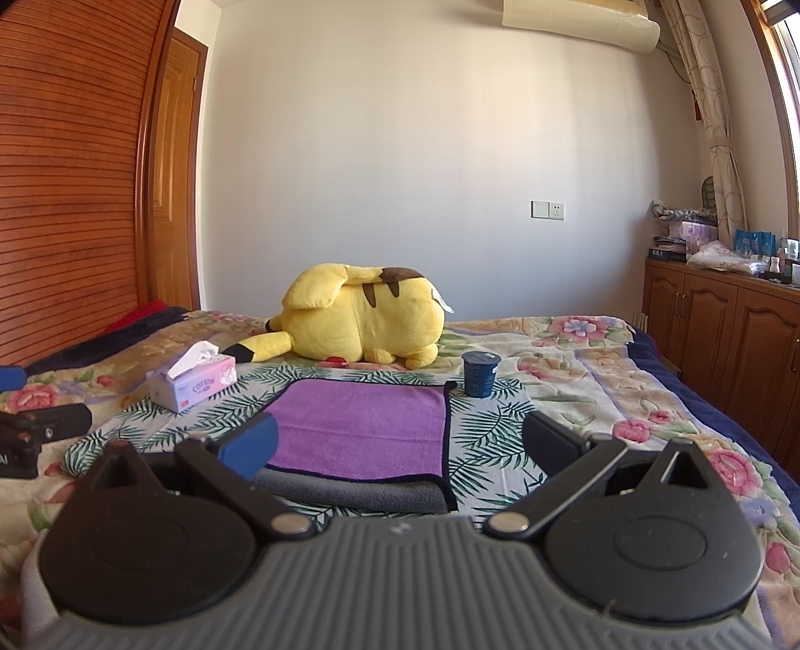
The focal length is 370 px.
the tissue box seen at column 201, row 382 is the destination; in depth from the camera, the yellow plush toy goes closer
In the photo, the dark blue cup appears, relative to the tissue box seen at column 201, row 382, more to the right.
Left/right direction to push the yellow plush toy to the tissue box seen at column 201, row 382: left.
